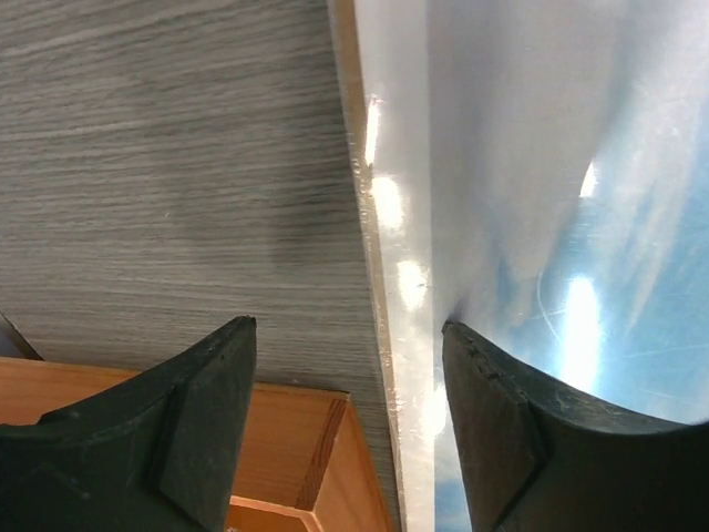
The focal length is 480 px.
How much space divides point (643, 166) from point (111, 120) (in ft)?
0.46

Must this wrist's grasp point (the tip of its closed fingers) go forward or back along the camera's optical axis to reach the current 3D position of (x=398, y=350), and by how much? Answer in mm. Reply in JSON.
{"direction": "forward", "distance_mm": 19}

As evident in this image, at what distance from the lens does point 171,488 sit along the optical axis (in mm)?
81

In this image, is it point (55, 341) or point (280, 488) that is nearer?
point (280, 488)

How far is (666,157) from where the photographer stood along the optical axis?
0.10 metres

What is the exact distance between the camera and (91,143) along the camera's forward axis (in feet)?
0.48

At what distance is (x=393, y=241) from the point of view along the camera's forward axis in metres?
0.14

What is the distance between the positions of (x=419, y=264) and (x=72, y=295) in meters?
0.15

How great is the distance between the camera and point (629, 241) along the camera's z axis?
119mm

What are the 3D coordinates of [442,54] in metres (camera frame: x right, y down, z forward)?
(0.019, -0.045, 0.102)

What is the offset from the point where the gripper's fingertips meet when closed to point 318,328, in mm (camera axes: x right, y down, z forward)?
(-11, 4, 24)

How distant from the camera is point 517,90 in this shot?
0.10m

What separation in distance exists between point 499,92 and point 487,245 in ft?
0.14

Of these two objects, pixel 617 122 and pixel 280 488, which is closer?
pixel 617 122

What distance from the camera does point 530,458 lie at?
0.247 feet

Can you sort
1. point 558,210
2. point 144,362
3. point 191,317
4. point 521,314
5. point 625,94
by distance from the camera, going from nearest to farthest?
point 625,94
point 558,210
point 521,314
point 191,317
point 144,362

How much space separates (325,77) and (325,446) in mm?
129

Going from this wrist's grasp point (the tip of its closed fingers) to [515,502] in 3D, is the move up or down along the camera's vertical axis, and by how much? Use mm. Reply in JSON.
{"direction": "down", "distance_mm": 22}

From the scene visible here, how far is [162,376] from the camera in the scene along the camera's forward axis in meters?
0.10

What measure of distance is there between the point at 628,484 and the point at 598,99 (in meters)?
0.08

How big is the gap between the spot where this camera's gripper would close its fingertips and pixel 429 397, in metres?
0.05

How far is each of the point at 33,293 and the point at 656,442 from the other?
235mm

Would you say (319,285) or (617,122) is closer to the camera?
(617,122)

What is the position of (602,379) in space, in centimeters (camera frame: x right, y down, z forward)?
(7.9, 3.6, 15.2)

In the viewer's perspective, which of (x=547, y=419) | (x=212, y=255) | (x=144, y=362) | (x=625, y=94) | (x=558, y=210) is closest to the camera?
(x=547, y=419)

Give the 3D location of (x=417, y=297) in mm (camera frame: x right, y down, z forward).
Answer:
(19, 10, 149)

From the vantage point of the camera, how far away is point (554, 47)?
96 mm
